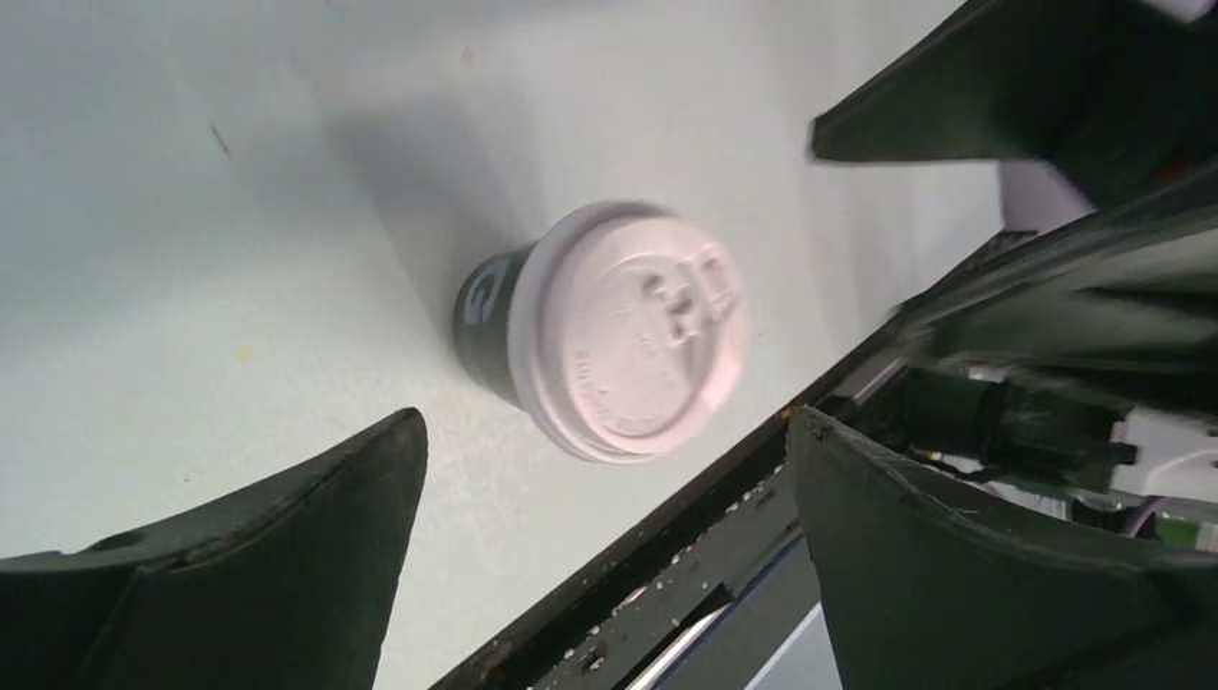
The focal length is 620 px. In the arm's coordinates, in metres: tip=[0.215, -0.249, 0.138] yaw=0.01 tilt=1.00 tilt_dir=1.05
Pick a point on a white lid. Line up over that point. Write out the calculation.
White lid: at (637, 360)
Spot straight below the gripper: (405, 372)
Offset right in the image ≈ 0.041 m
Offset up in the image ≈ 0.010 m
Image right, in the arm's axes = (cos(yaw), sin(yaw)) = (cos(0.01), sin(0.01)) = (1.000, 0.010)
Image up, in the arm's axes = (-sin(yaw), cos(yaw)) = (-0.010, 1.000)
Move = offset right × image right + offset up × image up = 0.041 × (1.000, 0.010) + 0.010 × (-0.010, 1.000) = (0.041, 0.010) m
Goal = tip + move = (0.215, -0.249) + (0.041, 0.010) = (0.256, -0.239) m
Distance to move = √(0.041² + 0.010²) = 0.042 m
Lined up before moving (within 0.02 m)? 0.042 ≥ 0.02, so no
